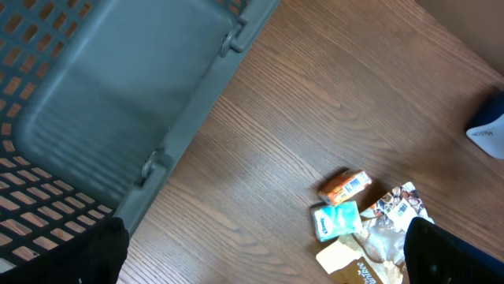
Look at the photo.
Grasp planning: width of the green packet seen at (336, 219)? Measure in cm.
4.8 centimeters
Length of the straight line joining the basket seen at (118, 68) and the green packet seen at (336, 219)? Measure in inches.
17.0 inches
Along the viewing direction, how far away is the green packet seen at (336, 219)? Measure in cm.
42.5 centimeters
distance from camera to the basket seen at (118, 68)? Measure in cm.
40.7 centimeters
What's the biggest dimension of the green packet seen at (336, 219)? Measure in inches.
3.0 inches
